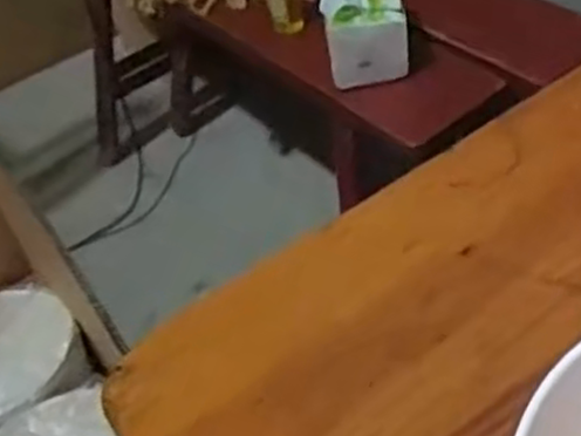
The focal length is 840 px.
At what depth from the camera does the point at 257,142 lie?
173.8 cm

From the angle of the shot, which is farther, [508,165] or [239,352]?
[508,165]

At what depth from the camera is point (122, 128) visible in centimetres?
164.9

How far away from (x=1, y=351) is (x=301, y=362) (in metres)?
0.437

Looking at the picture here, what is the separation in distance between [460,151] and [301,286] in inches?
6.13

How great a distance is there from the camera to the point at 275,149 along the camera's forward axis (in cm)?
173.6

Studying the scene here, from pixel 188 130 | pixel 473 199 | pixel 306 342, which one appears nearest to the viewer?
pixel 306 342

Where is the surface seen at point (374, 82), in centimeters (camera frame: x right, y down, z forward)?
(10.0, -16.2, 99.5)

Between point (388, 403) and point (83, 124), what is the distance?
136.9 centimetres

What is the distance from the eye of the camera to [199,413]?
463 mm

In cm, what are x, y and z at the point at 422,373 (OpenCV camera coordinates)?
(7.2, 8.3, 46.0)

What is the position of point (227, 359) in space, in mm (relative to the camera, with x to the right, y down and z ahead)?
(-33, 76, 484)

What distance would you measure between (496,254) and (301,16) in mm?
695

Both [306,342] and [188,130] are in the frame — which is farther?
[188,130]

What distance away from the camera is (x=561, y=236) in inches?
19.67

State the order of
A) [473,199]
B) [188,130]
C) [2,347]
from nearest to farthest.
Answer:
[473,199], [2,347], [188,130]

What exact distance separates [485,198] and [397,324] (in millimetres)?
112

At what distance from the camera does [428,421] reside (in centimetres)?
44.5

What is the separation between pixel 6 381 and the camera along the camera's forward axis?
32.22 inches

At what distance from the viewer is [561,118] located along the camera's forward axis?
0.574 meters

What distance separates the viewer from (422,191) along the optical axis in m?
0.555

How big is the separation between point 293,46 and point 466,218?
69.1 cm
